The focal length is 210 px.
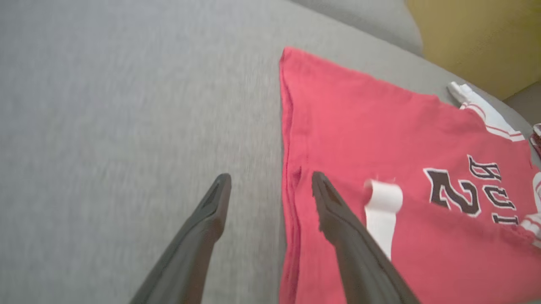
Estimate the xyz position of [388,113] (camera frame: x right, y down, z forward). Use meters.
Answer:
(0.127, -0.051, 0.220)

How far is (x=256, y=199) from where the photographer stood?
0.139 m

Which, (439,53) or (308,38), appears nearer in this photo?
(308,38)

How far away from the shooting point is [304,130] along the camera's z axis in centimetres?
17.2

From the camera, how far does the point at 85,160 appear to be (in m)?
0.117

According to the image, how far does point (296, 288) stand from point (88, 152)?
0.147 metres

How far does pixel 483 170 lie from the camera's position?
234mm

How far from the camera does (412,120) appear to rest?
0.227 meters

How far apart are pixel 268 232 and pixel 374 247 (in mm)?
78

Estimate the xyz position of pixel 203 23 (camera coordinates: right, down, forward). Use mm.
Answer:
(-67, -137, 201)

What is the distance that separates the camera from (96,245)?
103 mm

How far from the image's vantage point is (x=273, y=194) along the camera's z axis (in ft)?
0.472

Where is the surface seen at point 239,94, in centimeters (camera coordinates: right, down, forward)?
(-2.5, -5.6, 17.1)

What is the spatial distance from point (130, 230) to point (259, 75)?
0.155 metres

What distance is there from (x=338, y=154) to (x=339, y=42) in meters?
0.183

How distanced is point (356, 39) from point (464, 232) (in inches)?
10.89

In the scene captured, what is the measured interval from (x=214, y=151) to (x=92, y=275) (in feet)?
0.305

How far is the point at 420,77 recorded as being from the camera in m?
0.299

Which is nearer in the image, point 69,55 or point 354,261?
point 354,261

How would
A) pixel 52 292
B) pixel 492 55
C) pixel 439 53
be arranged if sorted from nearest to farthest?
pixel 52 292 → pixel 492 55 → pixel 439 53

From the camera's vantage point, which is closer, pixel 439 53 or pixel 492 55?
pixel 492 55

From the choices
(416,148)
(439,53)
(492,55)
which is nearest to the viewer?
(416,148)

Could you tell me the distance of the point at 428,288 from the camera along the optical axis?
0.146 metres
